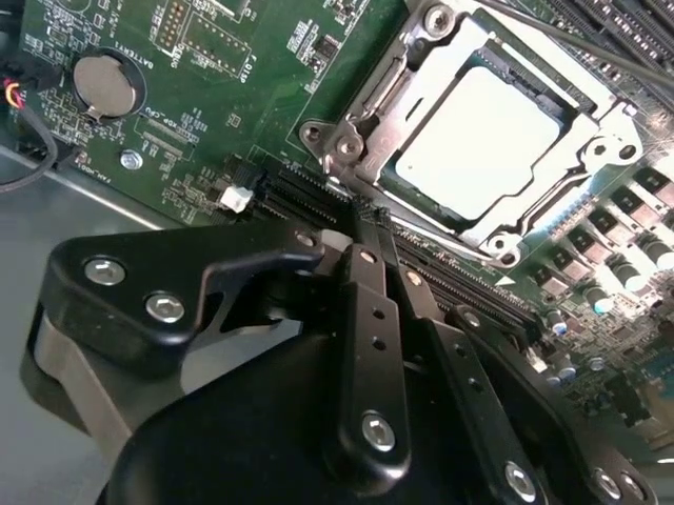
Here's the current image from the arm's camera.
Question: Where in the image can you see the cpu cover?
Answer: <422, 190>

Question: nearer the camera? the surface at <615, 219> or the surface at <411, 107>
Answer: The surface at <411, 107>, I think.

